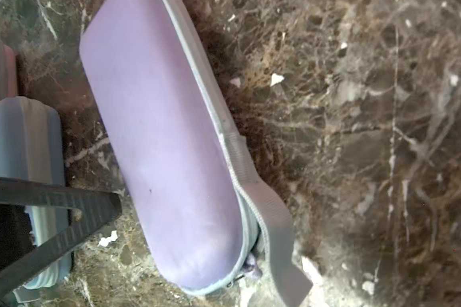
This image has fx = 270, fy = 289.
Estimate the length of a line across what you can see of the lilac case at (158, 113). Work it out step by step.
True size: about 17.3 cm
Edge pixels: (103, 4), (239, 272)
Size in the image = sqrt((239 - 103)^2 + (272 - 4)^2) = 301 px
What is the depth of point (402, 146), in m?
0.121
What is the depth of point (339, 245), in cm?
13.6
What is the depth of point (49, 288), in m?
0.309
